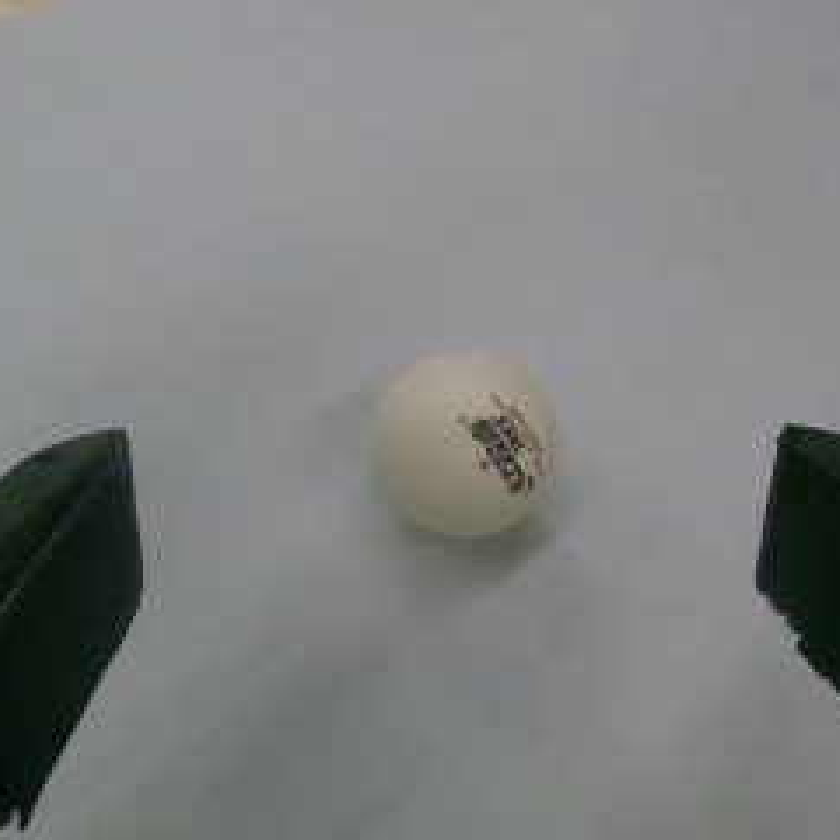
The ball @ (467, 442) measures 0.037 metres across.
